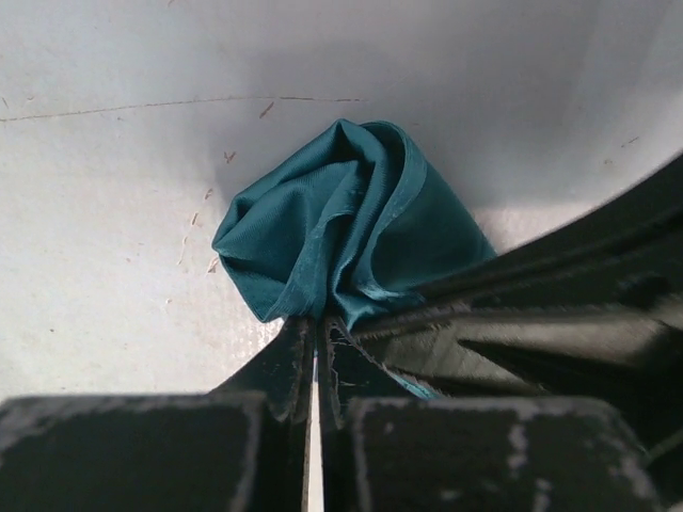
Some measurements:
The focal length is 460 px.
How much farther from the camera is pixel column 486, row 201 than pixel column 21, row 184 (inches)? About 1.3 inches.
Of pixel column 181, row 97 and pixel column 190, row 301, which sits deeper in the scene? Pixel column 190, row 301.
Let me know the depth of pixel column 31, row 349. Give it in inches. About 7.2 inches.
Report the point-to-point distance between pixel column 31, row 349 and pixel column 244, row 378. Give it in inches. About 5.8 inches.
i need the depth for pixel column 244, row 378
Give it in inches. About 3.3 inches.
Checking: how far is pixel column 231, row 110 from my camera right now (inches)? About 5.4 inches.
